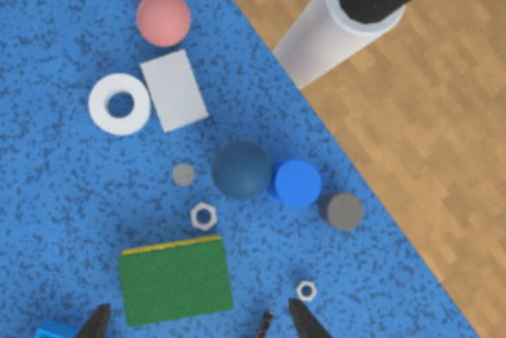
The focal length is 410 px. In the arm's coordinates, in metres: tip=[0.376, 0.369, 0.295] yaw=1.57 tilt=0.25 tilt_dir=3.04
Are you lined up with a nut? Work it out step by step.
Nut: pixel (203, 224)
Spot straight below the gripper: (191, 223)
Error right in the picture ~ 0.013 m
Error up in the picture ~ 0.000 m
Picture right, in the arm's axes = (cos(yaw), sin(yaw)) = (cos(1.57), sin(1.57)) = (0.001, 1.000)
Picture up, in the arm's axes = (-sin(yaw), cos(yaw)) = (-1.000, 0.001)
Move = error right * picture right + error up * picture up = 0.013 * (0.001, 1.000) + 0.000 * (-1.000, 0.001) = (0.000, 0.013) m
Goal = tip + move = (0.376, 0.369) + (0.000, 0.013) = (0.376, 0.382) m
Length of the move = sqrt(0.000**2 + 0.013**2) = 0.013 m
Lined up (within 0.02 m)? 0.013 < 0.02, so yes
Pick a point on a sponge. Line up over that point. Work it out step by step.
Sponge: pixel (175, 280)
Spot straight below the gripper: (191, 223)
Error right in the picture ~ -0.017 m
Error up in the picture ~ -0.051 m
Picture right, in the arm's axes = (cos(yaw), sin(yaw)) = (cos(1.57), sin(1.57)) = (0.001, 1.000)
Picture up, in the arm's axes = (-sin(yaw), cos(yaw)) = (-1.000, 0.001)
Move = error right * picture right + error up * picture up = -0.017 * (0.001, 1.000) + (-0.051) * (-1.000, 0.001) = (0.051, -0.017) m
Goal = tip + move = (0.376, 0.369) + (0.051, -0.017) = (0.427, 0.352) m
Length of the move = sqrt(0.051**2 + (-0.017)**2) = 0.054 m
Lined up already (within 0.02 m)? 0.054 >= 0.02, so no
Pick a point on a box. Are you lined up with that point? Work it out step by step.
Box: pixel (174, 91)
Spot straight below the gripper: (191, 223)
Error right in the picture ~ -0.015 m
Error up in the picture ~ 0.141 m
Picture right, in the arm's axes = (cos(yaw), sin(yaw)) = (cos(1.57), sin(1.57)) = (0.001, 1.000)
Picture up, in the arm's axes = (-sin(yaw), cos(yaw)) = (-1.000, 0.001)
Move = error right * picture right + error up * picture up = -0.015 * (0.001, 1.000) + 0.141 * (-1.000, 0.001) = (-0.141, -0.015) m
Goal = tip + move = (0.376, 0.369) + (-0.141, -0.015) = (0.235, 0.354) m
Length of the move = sqrt((-0.141)**2 + (-0.015)**2) = 0.142 m
Lined up (within 0.02 m)? 0.142 >= 0.02, so no
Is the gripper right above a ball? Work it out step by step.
Ball: pixel (241, 170)
Spot straight below the gripper: (191, 223)
Error right in the picture ~ 0.048 m
Error up in the picture ~ 0.057 m
Picture right, in the arm's axes = (cos(yaw), sin(yaw)) = (cos(1.57), sin(1.57)) = (0.001, 1.000)
Picture up, in the arm's axes = (-sin(yaw), cos(yaw)) = (-1.000, 0.001)
Move = error right * picture right + error up * picture up = 0.048 * (0.001, 1.000) + 0.057 * (-1.000, 0.001) = (-0.057, 0.048) m
Goal = tip + move = (0.376, 0.369) + (-0.057, 0.048) = (0.319, 0.417) m
Length of the move = sqrt((-0.057)**2 + 0.048**2) = 0.075 m
Lined up (within 0.02 m)? 0.075 >= 0.02, so no
